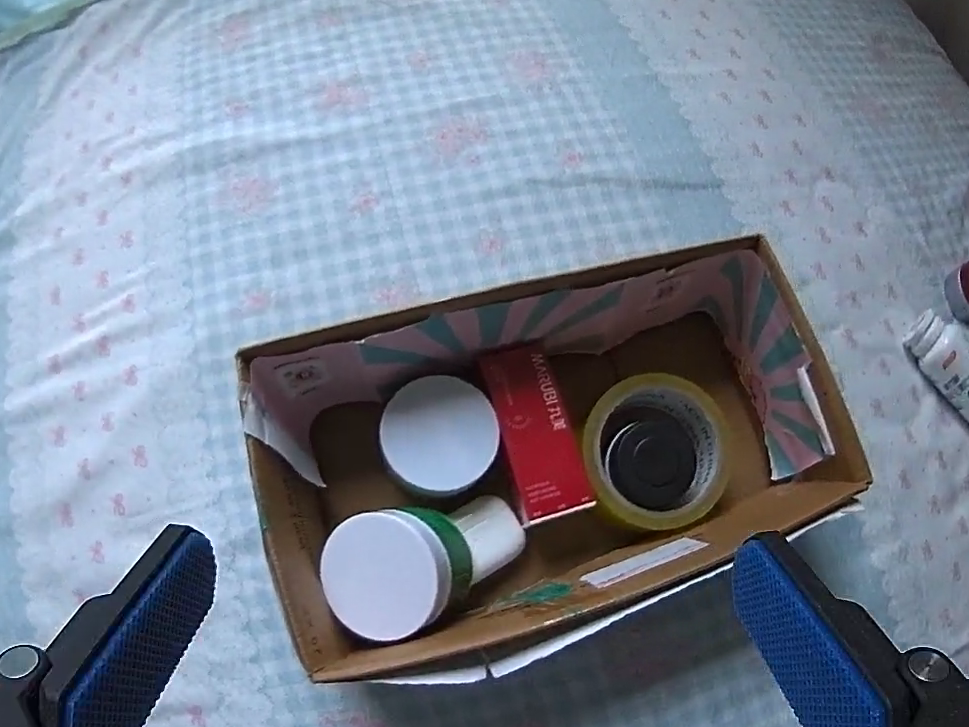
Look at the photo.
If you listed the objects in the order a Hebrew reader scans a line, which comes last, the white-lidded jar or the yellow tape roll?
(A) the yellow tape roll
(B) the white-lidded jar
B
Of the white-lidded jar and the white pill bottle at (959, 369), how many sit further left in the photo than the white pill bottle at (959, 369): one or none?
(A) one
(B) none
A
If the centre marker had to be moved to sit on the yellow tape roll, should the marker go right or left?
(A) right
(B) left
A
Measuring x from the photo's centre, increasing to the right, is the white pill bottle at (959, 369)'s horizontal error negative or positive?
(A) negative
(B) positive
B
